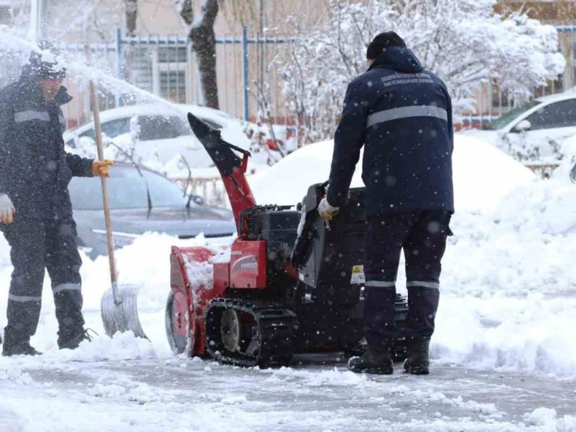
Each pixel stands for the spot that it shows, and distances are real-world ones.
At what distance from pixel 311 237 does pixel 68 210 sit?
113 inches

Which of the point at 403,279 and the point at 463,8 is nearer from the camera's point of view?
the point at 403,279

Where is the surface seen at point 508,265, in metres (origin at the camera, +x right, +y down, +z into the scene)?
(2.03, 0.46, 25.39)

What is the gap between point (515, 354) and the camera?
14.9m

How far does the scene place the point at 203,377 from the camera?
14527mm

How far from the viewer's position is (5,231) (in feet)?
56.0

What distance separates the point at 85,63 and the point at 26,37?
27.5ft

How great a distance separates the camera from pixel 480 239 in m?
27.5

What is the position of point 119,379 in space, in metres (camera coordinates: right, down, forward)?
(-0.87, 0.85, 14.28)

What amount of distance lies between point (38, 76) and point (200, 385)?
3.73 metres

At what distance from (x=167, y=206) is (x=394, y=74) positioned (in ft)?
41.8

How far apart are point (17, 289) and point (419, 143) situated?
12.1 feet

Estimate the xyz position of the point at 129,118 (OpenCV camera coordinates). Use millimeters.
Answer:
(-2329, -1439, 40708)

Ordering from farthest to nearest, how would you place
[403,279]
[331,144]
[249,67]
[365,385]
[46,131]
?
1. [249,67]
2. [331,144]
3. [403,279]
4. [46,131]
5. [365,385]

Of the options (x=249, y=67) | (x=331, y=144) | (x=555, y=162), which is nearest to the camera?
(x=331, y=144)

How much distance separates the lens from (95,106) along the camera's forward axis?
1800 cm

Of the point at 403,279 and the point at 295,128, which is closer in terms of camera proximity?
the point at 403,279

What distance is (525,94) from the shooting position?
45091 mm

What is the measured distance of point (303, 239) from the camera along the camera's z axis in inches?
583

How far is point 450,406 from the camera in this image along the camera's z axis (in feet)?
39.9

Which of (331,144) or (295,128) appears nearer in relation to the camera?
(331,144)

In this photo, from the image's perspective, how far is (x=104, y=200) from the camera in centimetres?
1778

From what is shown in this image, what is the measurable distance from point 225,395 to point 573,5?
155ft
